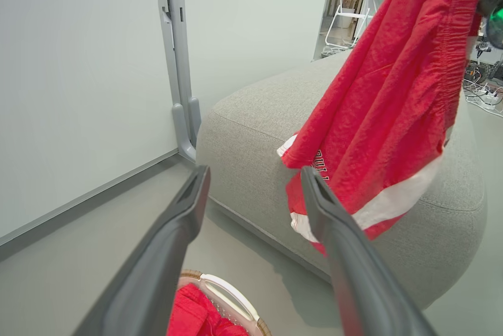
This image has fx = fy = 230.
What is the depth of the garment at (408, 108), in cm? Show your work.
Actual size ≈ 13.4 cm
Opposite edges: (345, 63), (448, 137)
Size in pixels = √((448 − 345)² + (137 − 63)²) = 127 px
Distance from the camera = focal length × actual size / size in pixels = 230 × 13.4 / 127 = 24.3 cm
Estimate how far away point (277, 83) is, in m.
0.567
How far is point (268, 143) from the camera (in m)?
0.427
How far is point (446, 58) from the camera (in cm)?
19.0
